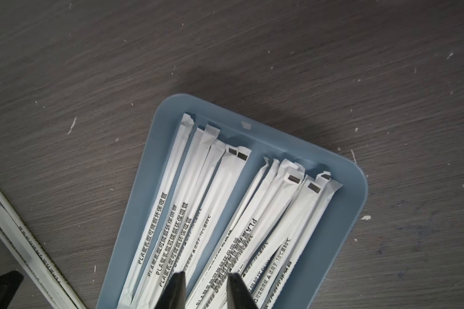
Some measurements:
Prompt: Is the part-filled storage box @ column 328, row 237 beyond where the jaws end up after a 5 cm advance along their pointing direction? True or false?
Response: true

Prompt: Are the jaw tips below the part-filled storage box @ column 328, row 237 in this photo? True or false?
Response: True.

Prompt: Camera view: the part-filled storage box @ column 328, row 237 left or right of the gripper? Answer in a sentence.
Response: The part-filled storage box @ column 328, row 237 lies to the gripper's right.

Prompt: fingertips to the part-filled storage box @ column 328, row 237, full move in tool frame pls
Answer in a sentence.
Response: In the gripper's frame, the offset from the fingertips to the part-filled storage box @ column 328, row 237 is 10.5 cm to the right, 4.1 cm down and 7.1 cm forward.

